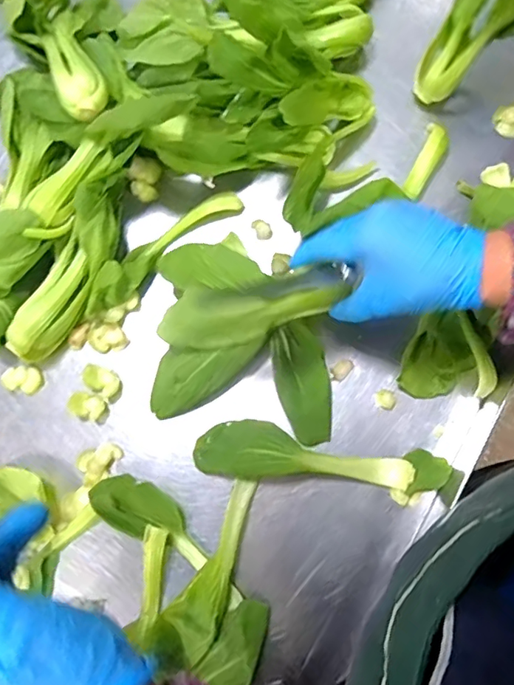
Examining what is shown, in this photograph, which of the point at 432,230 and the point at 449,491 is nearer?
the point at 432,230

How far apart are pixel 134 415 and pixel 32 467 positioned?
98mm

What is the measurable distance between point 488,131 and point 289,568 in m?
0.438

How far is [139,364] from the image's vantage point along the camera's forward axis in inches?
18.64

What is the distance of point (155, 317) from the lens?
47.8 centimetres

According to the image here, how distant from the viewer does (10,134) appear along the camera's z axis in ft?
1.656

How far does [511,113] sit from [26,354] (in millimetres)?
493

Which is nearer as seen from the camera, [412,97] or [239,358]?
[239,358]

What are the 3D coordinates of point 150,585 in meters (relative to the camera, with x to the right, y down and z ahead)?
(-0.083, 0.190, 0.408)

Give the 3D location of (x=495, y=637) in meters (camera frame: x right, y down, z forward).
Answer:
(0.073, 0.090, 0.160)

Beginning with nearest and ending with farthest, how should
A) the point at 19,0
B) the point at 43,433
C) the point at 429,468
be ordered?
the point at 429,468 < the point at 43,433 < the point at 19,0

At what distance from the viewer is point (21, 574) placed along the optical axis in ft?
1.392

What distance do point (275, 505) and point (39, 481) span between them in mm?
197

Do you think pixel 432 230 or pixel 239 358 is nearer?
pixel 432 230

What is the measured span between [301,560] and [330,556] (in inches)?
0.93

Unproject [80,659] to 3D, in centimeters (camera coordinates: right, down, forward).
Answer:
(-8.6, 15.5, 25.5)

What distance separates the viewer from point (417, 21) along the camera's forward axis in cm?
52.7

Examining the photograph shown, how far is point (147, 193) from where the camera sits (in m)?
0.502

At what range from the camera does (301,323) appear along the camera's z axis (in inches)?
17.85

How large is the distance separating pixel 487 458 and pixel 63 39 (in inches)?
46.35

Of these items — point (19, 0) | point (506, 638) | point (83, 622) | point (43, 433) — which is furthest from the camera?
point (19, 0)

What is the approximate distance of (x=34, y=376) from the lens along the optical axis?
469 millimetres

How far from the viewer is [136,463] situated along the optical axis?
44.3cm
